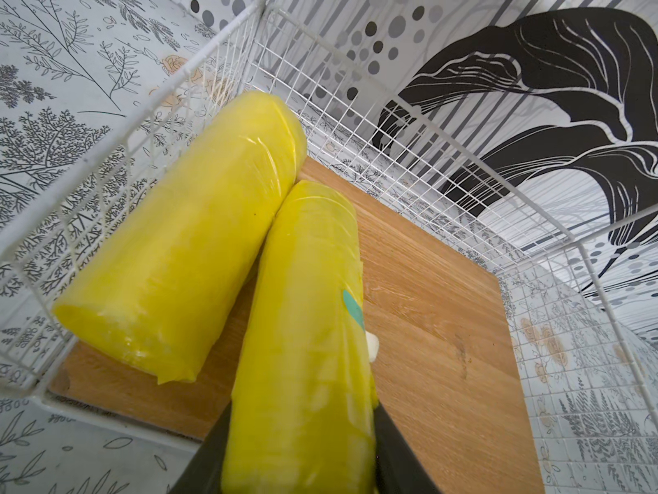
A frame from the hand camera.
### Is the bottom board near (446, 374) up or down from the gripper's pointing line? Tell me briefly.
Go down.

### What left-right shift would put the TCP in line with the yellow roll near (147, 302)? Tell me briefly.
45 millimeters to the left or so.

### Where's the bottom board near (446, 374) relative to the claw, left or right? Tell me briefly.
For the bottom board near (446, 374), it's right.

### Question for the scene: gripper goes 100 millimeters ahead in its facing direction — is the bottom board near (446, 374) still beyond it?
No.

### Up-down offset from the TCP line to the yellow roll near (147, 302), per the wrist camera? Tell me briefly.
38 millimeters up in the tool frame.

